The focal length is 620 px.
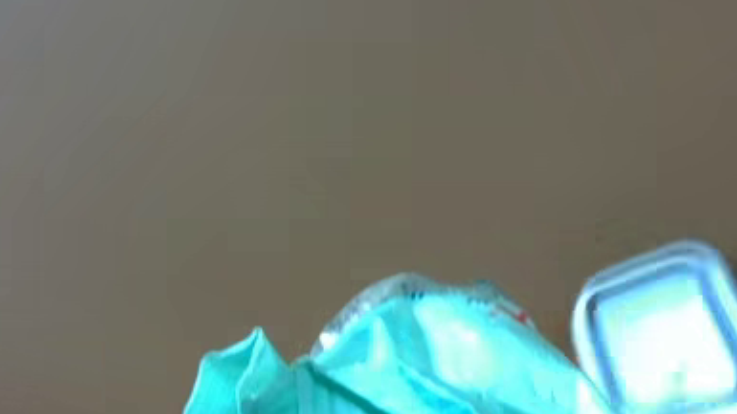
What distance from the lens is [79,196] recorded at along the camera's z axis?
17.30 inches

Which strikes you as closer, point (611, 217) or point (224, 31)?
point (224, 31)

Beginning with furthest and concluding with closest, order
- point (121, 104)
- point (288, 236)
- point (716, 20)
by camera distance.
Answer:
1. point (288, 236)
2. point (121, 104)
3. point (716, 20)

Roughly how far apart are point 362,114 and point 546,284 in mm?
181

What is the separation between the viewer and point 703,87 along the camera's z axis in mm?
354

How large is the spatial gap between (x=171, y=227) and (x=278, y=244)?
76mm

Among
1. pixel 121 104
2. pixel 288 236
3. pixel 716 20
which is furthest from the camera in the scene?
pixel 288 236

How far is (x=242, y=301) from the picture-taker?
47.5cm

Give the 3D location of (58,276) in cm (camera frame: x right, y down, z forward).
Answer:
(-23.2, 5.2, 47.9)

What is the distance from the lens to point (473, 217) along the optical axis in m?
0.42

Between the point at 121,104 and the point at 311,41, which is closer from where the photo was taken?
the point at 311,41

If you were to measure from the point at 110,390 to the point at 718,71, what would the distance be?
52.0 cm

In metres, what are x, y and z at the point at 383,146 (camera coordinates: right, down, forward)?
(0.010, -0.039, 0.397)

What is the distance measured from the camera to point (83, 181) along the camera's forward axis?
432mm

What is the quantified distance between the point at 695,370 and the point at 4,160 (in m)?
0.45

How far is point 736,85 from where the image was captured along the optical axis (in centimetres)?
35.1

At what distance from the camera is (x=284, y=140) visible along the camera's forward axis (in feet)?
1.32

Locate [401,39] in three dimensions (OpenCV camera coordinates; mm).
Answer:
(19, -97, 359)

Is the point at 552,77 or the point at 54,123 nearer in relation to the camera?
the point at 552,77

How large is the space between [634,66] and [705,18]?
0.04 meters

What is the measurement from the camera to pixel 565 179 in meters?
0.39

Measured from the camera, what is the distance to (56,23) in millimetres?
376

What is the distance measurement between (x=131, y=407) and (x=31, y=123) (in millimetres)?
265
